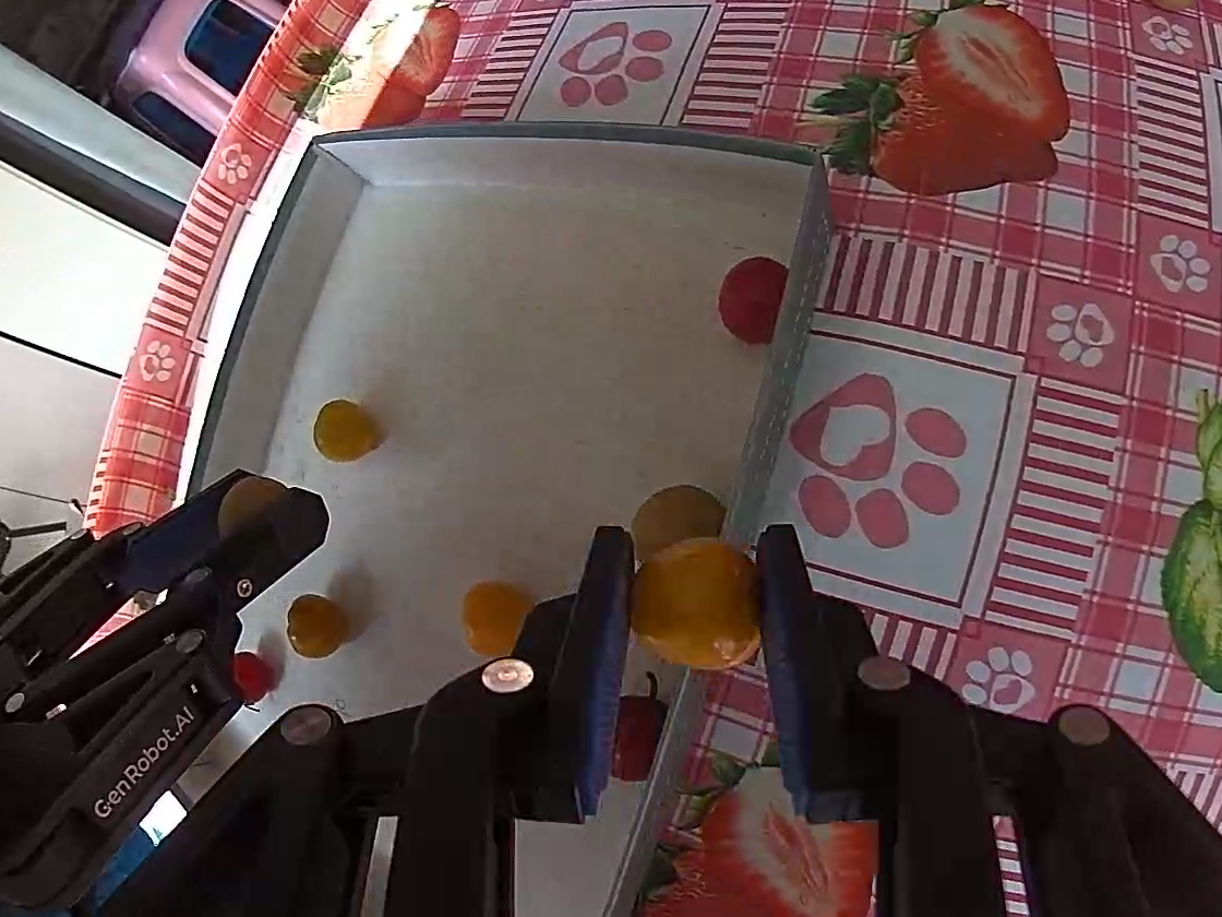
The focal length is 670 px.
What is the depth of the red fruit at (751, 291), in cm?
17.9
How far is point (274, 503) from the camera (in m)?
0.164
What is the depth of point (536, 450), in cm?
19.9
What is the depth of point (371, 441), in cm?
21.5
